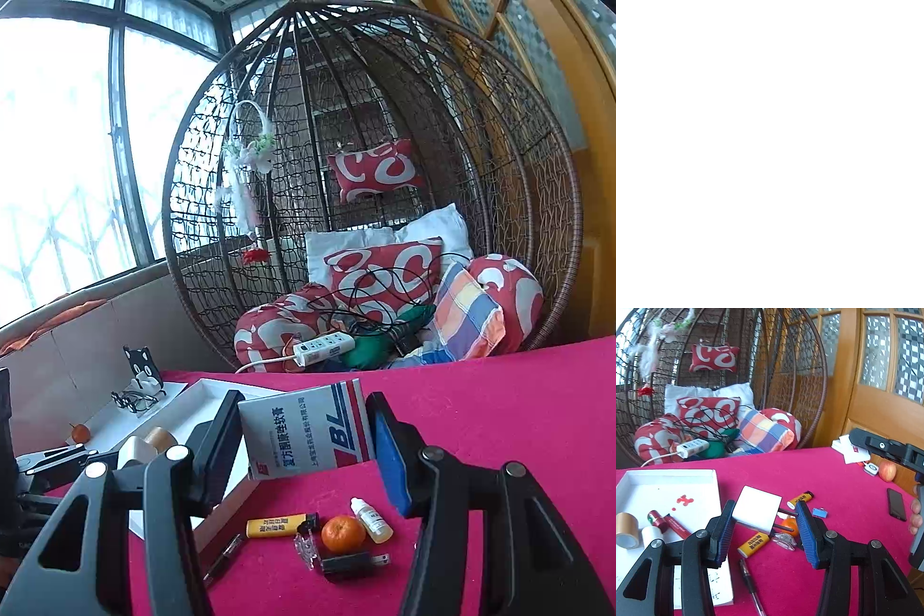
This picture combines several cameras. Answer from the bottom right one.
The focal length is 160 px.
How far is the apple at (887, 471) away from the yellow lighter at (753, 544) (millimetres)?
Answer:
581 mm
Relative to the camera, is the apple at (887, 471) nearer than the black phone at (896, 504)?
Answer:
No
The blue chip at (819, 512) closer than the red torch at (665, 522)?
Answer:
No
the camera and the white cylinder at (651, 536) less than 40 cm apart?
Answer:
Yes
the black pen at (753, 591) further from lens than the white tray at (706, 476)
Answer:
No
